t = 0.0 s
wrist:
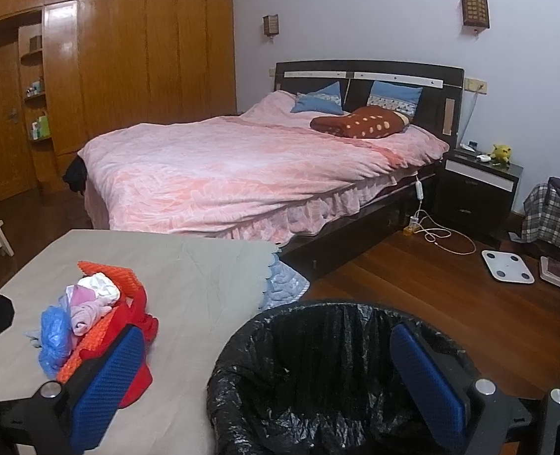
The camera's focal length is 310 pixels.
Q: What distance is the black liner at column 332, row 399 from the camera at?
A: Approximately 0.43 m.
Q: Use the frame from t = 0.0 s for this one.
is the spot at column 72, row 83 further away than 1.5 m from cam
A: yes
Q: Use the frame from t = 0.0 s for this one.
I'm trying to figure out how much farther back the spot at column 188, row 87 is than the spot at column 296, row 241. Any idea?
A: 2.12 m farther.
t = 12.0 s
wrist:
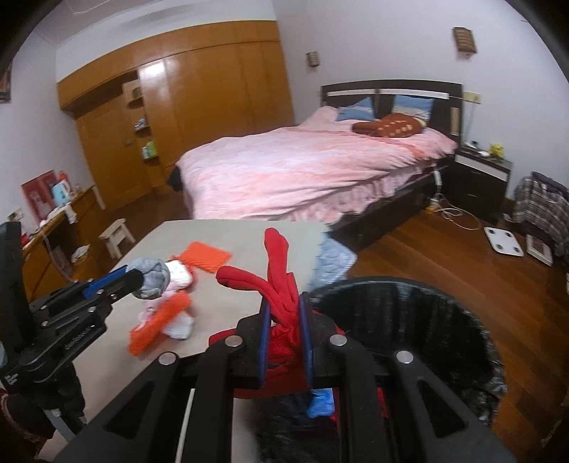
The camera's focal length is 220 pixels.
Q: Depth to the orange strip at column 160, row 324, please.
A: 0.28 m from the camera.
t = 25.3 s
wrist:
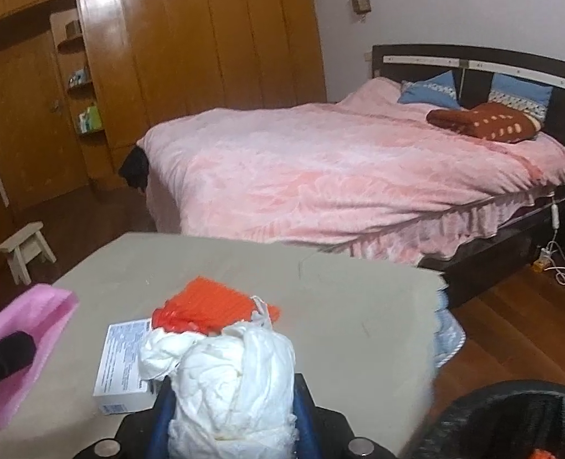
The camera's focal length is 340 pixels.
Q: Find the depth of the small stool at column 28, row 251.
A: Looks like 1.54 m.
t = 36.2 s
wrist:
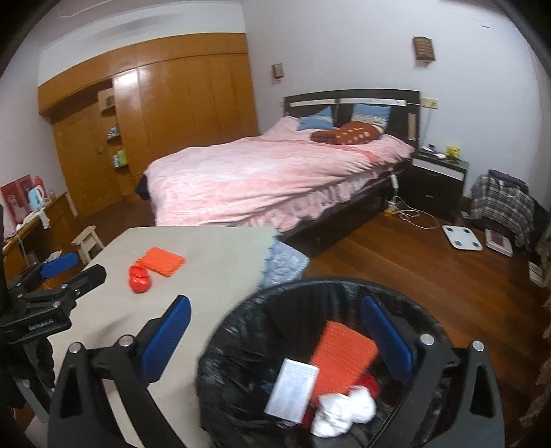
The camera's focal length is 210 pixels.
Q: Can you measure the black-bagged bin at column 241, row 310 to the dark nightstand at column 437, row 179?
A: It comes to 1.68 m.
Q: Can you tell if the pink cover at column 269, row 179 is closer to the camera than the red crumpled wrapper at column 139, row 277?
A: no
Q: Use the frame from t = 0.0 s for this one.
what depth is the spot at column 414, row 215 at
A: I'd say 1.72 m.
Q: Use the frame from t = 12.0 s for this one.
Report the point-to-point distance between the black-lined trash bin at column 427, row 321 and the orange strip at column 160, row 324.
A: About 0.43 m apart.
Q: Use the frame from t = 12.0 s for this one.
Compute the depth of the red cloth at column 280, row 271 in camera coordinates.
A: Looks like 0.13 m.
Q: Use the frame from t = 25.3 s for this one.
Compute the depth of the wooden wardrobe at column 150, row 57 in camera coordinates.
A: Maybe 2.66 m.
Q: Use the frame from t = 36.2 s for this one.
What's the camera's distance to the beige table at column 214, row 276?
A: It's about 0.40 m away.
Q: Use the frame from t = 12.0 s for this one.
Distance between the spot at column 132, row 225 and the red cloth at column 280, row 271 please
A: About 2.80 m, straight-line.
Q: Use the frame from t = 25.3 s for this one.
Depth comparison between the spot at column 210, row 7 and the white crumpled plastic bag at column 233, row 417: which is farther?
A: The spot at column 210, row 7 is the farther one.
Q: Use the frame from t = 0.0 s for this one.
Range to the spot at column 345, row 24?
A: Approximately 2.18 m.
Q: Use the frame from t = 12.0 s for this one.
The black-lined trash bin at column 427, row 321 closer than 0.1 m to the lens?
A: no
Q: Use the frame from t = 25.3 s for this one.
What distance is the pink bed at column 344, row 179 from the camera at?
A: Estimated at 0.79 m.
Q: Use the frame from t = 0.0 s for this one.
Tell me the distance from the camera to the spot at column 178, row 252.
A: 0.61 m or so.
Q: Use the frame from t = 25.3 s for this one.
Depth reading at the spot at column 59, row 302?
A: Approximately 0.14 m.
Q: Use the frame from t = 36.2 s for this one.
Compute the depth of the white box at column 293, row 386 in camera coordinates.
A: The camera is 0.26 m from the white box at column 293, row 386.
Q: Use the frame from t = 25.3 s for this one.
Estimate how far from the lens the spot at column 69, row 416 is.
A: 0.25 m from the camera.
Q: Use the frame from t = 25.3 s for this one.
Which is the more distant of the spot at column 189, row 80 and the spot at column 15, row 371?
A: That would be the spot at column 189, row 80.
